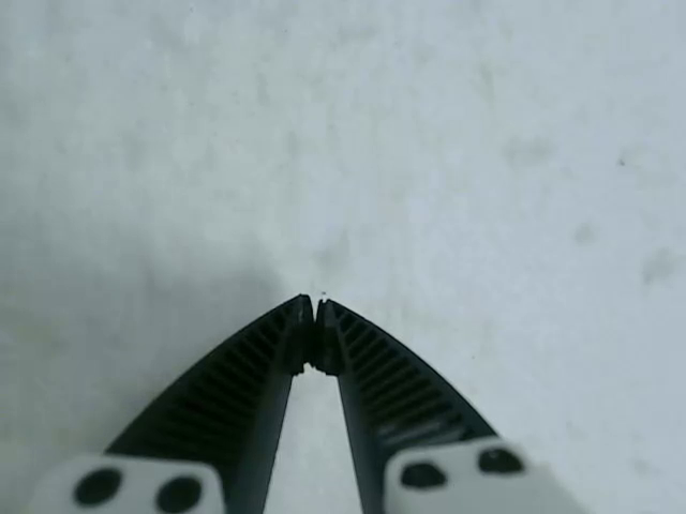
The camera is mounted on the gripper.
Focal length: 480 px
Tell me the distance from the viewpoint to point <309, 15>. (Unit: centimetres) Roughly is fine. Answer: 14 cm.
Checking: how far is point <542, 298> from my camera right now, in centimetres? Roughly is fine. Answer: 16 cm.
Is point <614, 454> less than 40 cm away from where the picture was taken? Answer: Yep.
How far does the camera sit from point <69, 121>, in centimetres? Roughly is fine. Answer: 13 cm.
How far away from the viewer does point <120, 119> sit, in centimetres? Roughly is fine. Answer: 13 cm.
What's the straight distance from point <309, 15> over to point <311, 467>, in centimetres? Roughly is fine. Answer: 13 cm.
